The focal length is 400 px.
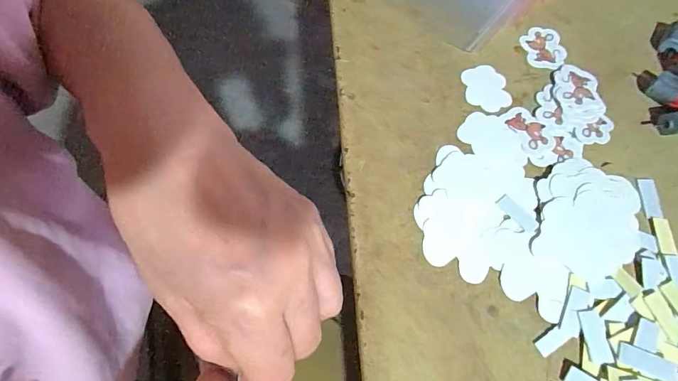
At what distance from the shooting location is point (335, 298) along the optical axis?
202mm

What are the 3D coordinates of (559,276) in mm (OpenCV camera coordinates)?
(135, 52, 248)

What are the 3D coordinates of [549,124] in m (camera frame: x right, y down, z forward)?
(0.152, -0.048, 0.294)

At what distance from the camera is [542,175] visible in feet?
0.914

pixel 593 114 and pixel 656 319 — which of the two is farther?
pixel 593 114

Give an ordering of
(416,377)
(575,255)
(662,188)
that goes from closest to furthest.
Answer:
(416,377) → (575,255) → (662,188)

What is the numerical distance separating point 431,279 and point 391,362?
2.14 inches

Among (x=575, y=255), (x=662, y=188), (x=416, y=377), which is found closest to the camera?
(x=416, y=377)

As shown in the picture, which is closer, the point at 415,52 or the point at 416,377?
the point at 416,377

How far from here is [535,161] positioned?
0.924 ft

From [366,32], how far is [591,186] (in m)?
0.200

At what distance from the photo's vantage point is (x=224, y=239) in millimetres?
156

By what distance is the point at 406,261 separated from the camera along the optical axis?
254 millimetres

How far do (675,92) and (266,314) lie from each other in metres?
0.327

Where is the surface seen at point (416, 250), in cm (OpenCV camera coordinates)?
(4.9, 3.8, 25.8)

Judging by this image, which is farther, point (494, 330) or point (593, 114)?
point (593, 114)

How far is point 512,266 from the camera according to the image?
0.828 ft

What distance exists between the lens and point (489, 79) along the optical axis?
312 millimetres

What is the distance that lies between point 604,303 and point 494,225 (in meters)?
0.076

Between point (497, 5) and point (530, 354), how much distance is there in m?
0.264

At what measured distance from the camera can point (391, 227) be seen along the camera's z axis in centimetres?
26.3

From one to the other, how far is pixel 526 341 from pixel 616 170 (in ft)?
0.458

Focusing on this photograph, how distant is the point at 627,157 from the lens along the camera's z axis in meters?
0.285
